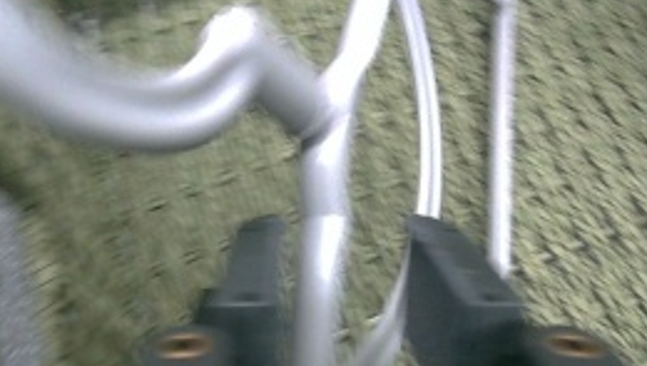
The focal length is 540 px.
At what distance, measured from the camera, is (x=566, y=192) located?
20.5cm

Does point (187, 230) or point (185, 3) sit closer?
point (187, 230)

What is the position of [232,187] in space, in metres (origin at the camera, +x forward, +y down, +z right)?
(0.214, 0.002, -0.036)

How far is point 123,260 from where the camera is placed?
20.1 cm

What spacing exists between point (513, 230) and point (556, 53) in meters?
0.086

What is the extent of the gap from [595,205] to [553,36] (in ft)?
0.269

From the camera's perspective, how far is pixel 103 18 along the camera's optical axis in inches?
9.69

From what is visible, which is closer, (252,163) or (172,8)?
(252,163)

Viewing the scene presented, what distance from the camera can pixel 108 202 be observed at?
0.212m

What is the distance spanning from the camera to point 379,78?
0.237m

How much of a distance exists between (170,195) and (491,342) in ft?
0.526

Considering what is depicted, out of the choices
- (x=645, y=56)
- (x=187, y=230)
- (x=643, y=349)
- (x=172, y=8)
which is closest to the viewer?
(x=643, y=349)

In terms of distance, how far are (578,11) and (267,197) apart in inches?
6.28

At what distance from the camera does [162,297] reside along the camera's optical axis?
0.193 meters

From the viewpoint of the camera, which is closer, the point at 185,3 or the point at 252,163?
the point at 252,163

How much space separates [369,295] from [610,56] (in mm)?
145

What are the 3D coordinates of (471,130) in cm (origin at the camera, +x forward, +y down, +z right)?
(22.2, -2.1, 5.9)

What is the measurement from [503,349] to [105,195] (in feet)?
0.587

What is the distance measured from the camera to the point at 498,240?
0.649 ft

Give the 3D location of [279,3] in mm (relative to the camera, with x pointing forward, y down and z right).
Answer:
(258, -83, -21)

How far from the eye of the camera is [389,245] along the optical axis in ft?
0.658

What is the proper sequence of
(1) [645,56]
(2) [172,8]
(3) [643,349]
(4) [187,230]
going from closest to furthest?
(3) [643,349] → (4) [187,230] → (1) [645,56] → (2) [172,8]

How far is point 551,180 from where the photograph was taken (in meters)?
0.208
